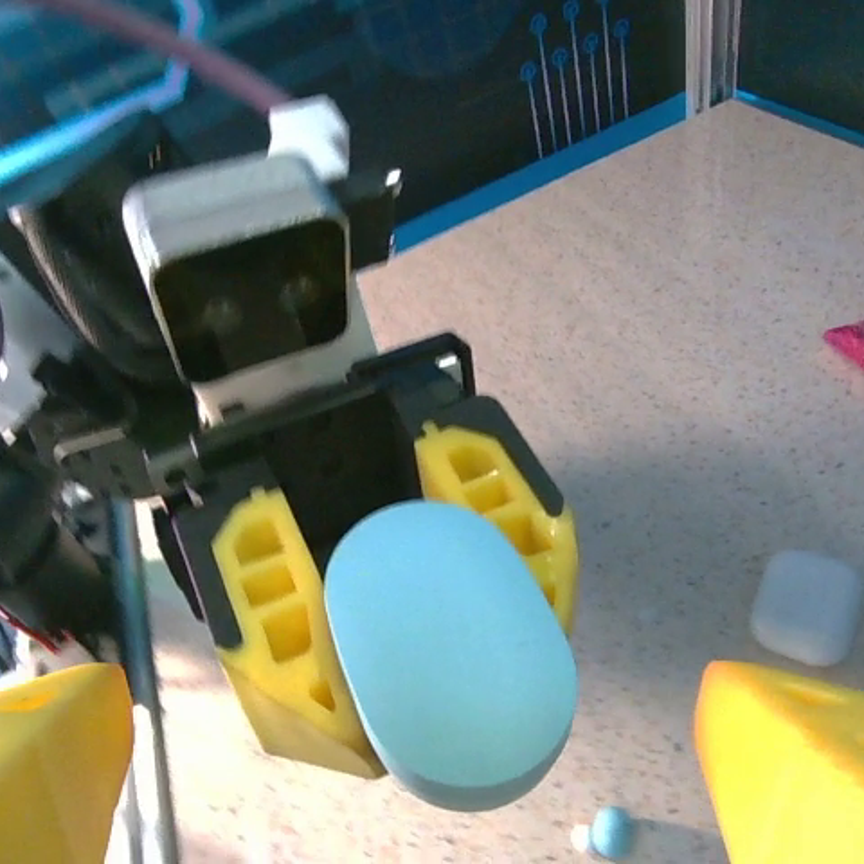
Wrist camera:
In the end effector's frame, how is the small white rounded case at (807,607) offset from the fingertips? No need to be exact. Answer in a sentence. The gripper should go 20 cm right, 16 cm down and 21 cm forward.
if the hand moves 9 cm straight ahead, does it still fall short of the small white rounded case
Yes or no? yes
